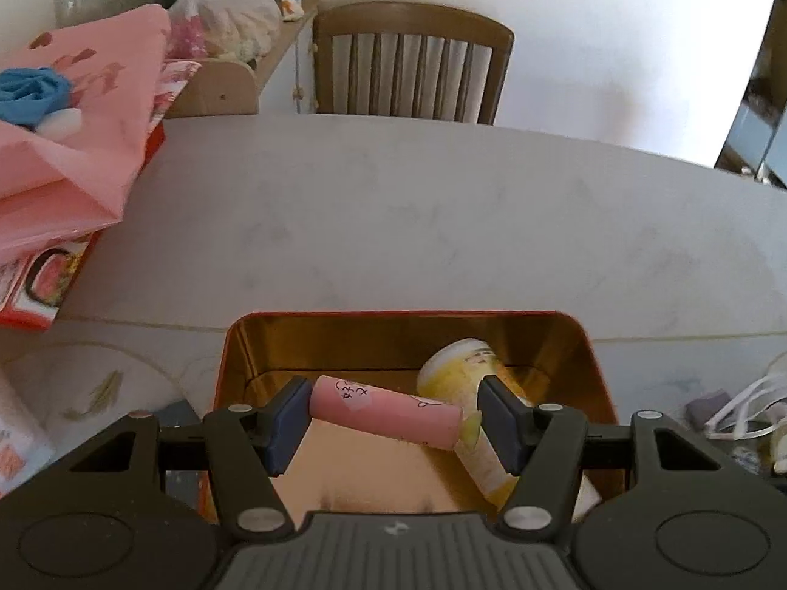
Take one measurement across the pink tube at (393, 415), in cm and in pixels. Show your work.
Actual size ≈ 1.5 cm
Endpoints: (389, 437), (399, 392)
Apparent size = √((399 − 389)² + (437 − 392)²) = 46 px
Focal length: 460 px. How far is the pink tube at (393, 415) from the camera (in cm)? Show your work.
Depth = focal length × actual size / apparent size = 460 × 1.5 / 46 = 15.0 cm
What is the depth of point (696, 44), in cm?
94.7
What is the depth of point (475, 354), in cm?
21.8
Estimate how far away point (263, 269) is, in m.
0.325
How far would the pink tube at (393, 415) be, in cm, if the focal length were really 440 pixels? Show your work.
Depth = focal length × actual size / apparent size = 440 × 1.5 / 46 = 14.3 cm
